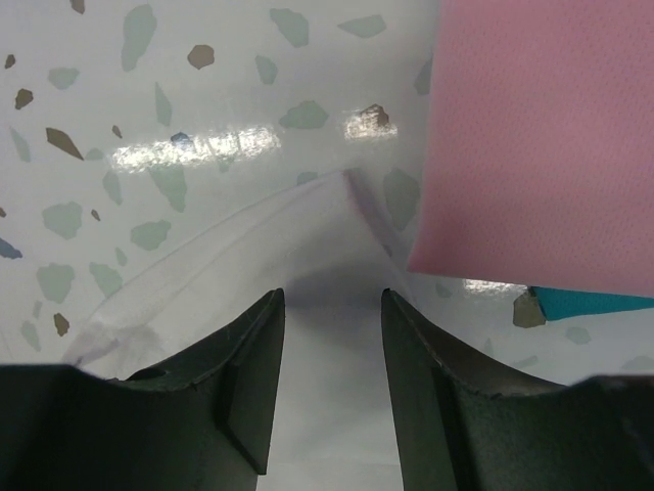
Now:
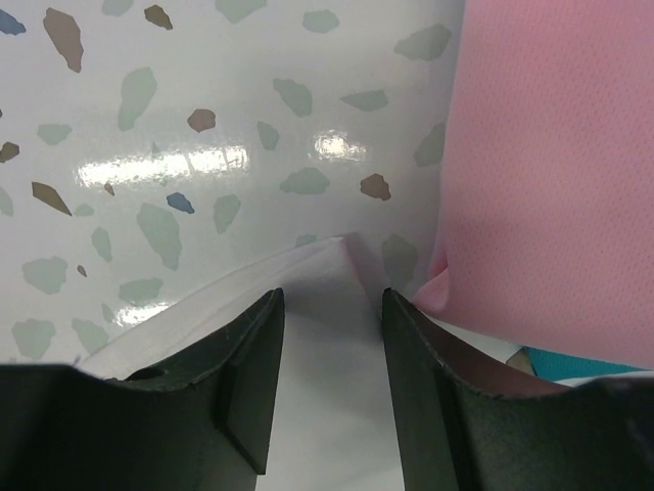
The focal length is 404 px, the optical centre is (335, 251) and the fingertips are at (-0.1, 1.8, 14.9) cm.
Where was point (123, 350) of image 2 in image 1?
[136, 292]
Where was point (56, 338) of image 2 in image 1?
[76, 281]
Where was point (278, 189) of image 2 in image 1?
[278, 125]
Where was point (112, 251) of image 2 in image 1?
[123, 194]
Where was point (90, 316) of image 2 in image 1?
[105, 260]
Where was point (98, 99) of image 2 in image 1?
[103, 40]
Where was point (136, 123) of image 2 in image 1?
[139, 63]
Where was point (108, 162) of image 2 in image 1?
[115, 104]
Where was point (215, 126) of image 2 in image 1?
[214, 62]
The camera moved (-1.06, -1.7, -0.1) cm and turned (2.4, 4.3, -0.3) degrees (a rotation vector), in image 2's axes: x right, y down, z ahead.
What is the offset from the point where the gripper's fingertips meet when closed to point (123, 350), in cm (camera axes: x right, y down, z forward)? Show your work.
Same point in image 1: (136, 292)
Lens distortion: small
Without the rotation = (136, 292) rotated by (-2.4, -4.3, 0.3) degrees = (95, 310)
Disparity in y = 310 - 350 = -40 px
Pixels from centre = 310 - 251 = 59 px
Depth = (focal length * move down - pixels from centre * move ahead) / disparity = (404 * (-1.7) - 59 * (-0.1)) / (-40) = (-686.8 - (-5.9)) / (-40) = -680.9 / (-40) = 17.0 cm
Right of the camera = (x - centre x) * depth / focal length = (123 - 335) * 17.0 / 404 = -8.9 cm
Down from the camera = (y - centre y) * depth / focal length = (350 - 251) * 17.0 / 404 = 4.2 cm
From the fingertips = (right, down, depth) - fingertips = (-8.9, 4.2, 17.0) - (-0.1, 1.8, 14.9) = (-8.8, 2.4, 2.1) cm
Would the fingertips close on that exact spot? no
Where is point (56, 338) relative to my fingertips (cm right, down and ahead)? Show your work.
Same point in image 1: (76, 281)
Lens distortion: small
Without the rotation = (76, 281) rotated by (-2.4, -4.3, 0.3) degrees = (30, 299)
Disparity in y = 299 - 338 = -39 px
Pixels from centre = 299 - 251 = 48 px
Depth = (focal length * move down - pixels from centre * move ahead) / disparity = (404 * (-1.7) - 48 * (-0.1)) / (-39) = (-686.8 - (-4.8)) / (-39) = -682 / (-39) = 17.5 cm
Right of the camera: about -12.3 cm
Down from the camera: about 3.8 cm
From the fingertips = (right, down, depth) - fingertips = (-12.3, 3.8, 17.5) - (-0.1, 1.8, 14.9) = (-12.2, 2.0, 2.6) cm
Would the fingertips close on that exact spot? no
